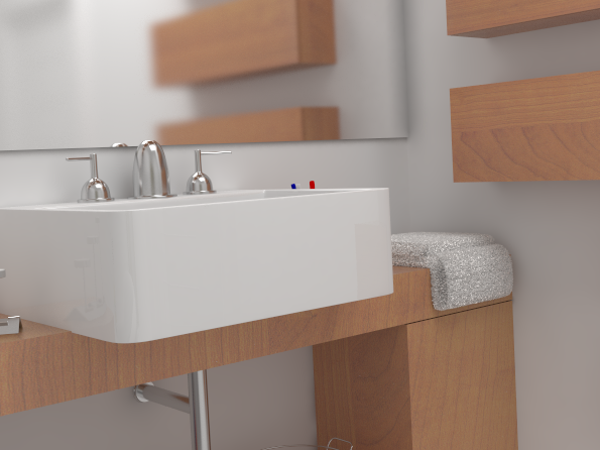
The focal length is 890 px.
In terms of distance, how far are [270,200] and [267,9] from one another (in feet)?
2.76

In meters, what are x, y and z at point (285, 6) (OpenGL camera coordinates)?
(-0.04, 0.58, -2.34)

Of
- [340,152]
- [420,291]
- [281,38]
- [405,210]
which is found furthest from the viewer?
[405,210]

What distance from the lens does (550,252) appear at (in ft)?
7.63

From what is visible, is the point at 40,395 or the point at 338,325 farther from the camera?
the point at 338,325

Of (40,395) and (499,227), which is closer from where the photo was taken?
(40,395)

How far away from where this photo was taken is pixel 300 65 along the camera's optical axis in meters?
2.38

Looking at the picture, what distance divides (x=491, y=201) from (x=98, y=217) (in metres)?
1.30

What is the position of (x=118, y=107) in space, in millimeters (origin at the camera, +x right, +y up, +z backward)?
(-414, 268, -2031)

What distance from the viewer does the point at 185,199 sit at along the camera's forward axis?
200 centimetres

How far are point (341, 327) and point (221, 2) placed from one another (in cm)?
86

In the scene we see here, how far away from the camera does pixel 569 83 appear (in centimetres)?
205

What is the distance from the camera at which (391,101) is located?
2611 mm

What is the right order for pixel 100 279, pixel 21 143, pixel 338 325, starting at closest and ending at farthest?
pixel 100 279 < pixel 21 143 < pixel 338 325

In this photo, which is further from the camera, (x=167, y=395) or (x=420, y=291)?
(x=420, y=291)

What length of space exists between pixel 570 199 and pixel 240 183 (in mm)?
835

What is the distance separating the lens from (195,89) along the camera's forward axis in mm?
2165

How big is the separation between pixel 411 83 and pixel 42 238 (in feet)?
4.42

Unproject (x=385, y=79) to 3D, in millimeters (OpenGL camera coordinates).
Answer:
(249, 424, -2593)

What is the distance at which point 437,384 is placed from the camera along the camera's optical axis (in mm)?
2235

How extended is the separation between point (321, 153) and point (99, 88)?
688mm

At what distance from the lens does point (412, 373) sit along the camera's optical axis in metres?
2.18

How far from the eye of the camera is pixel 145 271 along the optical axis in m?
1.47
